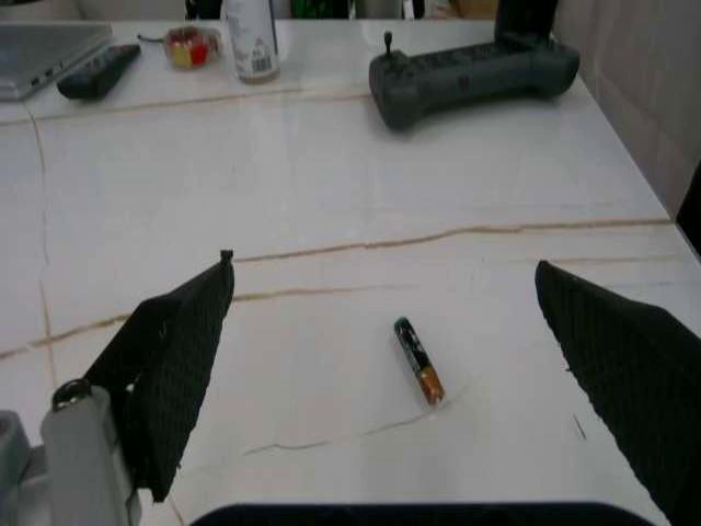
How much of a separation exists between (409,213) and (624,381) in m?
0.208

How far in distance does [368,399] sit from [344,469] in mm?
32

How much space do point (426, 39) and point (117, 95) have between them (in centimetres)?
41.8

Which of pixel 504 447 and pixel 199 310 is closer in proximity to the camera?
pixel 199 310

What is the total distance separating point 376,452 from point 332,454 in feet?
0.073

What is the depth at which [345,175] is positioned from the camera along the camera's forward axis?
32.0 cm

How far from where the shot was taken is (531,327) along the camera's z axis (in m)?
0.217

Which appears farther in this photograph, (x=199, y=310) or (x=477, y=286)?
(x=477, y=286)

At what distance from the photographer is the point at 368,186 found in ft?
1.011

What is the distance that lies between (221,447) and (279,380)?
4.0 centimetres

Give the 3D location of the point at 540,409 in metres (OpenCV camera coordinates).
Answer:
(0.103, 0.059, 0.187)

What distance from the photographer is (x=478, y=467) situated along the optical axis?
0.172m

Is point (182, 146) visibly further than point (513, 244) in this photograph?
Yes

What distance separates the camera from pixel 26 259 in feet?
0.893

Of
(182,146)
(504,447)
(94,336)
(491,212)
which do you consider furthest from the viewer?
(182,146)

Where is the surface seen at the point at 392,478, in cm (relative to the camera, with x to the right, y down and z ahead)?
(2.2, 7.9, 17.1)

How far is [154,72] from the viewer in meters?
0.480

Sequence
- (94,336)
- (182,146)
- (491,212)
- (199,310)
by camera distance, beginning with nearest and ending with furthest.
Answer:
(199,310) → (94,336) → (491,212) → (182,146)

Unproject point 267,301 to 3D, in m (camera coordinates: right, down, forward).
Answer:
(-0.054, 0.020, 0.238)

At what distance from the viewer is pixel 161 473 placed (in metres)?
0.074

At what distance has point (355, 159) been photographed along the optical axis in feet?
1.100

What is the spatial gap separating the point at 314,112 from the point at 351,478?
302 millimetres

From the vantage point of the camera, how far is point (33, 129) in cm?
39.7
